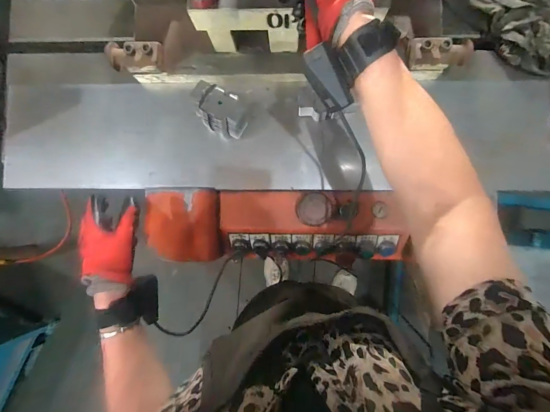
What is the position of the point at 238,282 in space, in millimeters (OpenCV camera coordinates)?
(-164, 343, 1379)

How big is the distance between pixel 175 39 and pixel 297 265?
104.5 cm

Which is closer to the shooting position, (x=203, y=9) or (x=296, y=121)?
(x=203, y=9)

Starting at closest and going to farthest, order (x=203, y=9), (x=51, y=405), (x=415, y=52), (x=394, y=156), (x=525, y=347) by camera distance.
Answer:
(x=525, y=347) < (x=394, y=156) < (x=203, y=9) < (x=415, y=52) < (x=51, y=405)

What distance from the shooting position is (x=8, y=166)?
0.588 metres

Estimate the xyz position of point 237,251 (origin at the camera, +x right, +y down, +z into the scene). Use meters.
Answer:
(-0.073, 0.088, 0.596)

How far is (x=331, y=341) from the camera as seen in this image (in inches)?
11.55

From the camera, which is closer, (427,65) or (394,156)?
(394,156)

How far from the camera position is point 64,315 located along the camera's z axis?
147.4cm

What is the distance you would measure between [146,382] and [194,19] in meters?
0.529

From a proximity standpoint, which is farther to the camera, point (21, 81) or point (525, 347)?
point (21, 81)

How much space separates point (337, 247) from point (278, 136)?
9.26 inches

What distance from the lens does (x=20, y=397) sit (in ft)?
4.697

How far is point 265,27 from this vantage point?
0.488 metres

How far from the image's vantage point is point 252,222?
581mm

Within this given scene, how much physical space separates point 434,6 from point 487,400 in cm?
61.0

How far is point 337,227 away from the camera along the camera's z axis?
568 mm

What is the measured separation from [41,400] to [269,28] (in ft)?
6.294

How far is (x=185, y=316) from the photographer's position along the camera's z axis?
4.427ft

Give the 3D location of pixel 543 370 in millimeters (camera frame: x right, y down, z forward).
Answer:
(164, 101, 190)

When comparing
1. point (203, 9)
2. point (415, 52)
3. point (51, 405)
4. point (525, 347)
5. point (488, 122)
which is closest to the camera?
point (525, 347)

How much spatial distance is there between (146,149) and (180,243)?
196 millimetres

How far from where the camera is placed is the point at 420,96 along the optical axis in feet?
1.019
